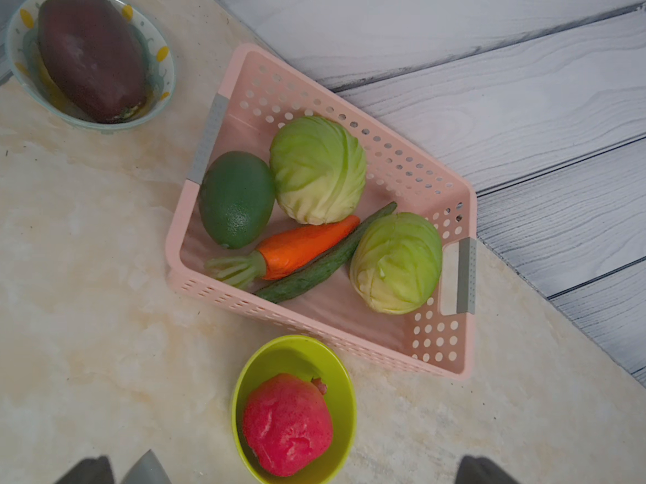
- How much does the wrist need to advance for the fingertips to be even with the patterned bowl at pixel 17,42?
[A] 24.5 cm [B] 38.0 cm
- A
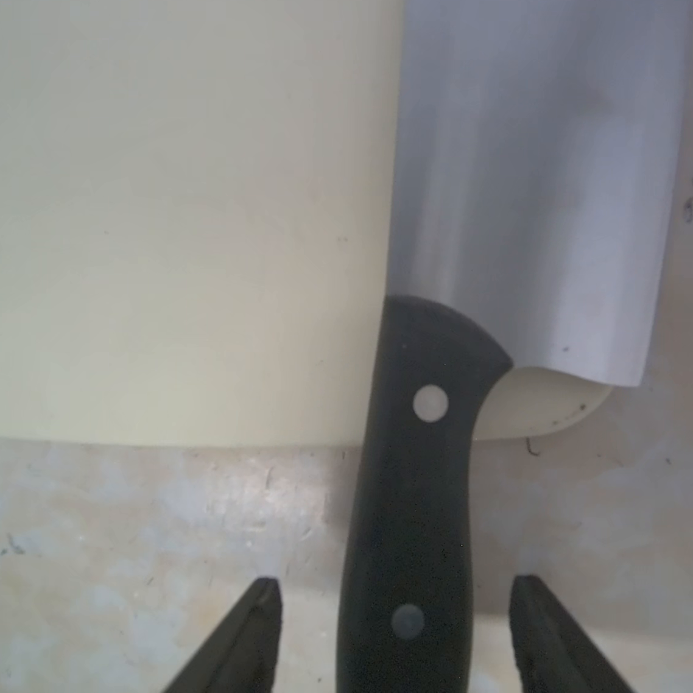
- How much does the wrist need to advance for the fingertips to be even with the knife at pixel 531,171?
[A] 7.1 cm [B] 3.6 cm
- B
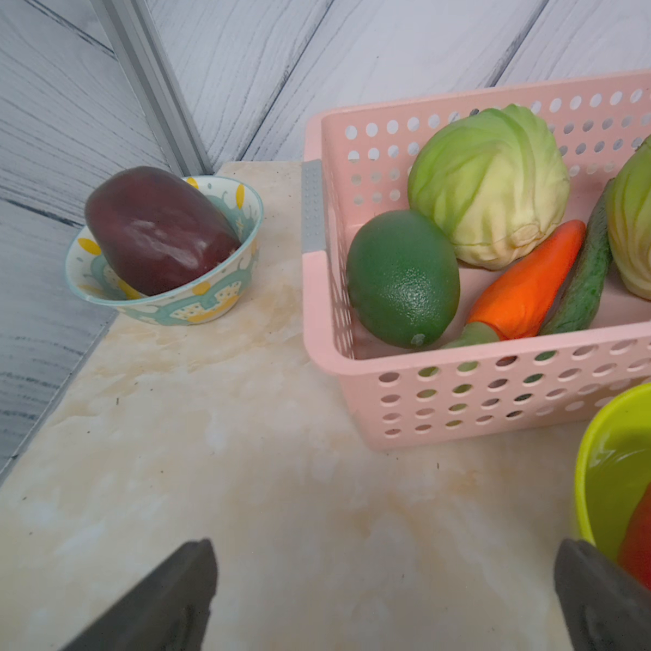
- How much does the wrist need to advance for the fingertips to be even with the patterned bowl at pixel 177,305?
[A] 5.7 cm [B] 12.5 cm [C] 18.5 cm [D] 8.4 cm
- B
